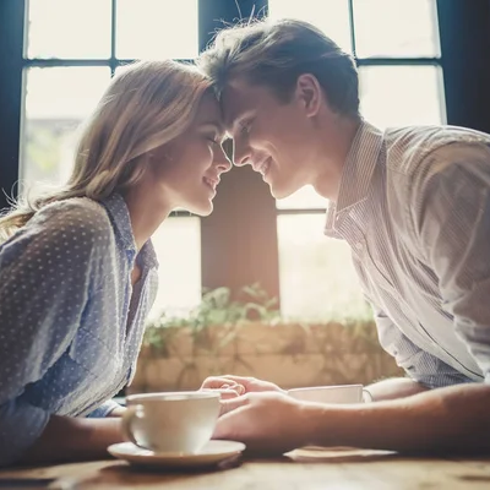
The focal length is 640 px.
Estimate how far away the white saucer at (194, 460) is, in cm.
75.2
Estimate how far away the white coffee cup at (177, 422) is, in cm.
76.6
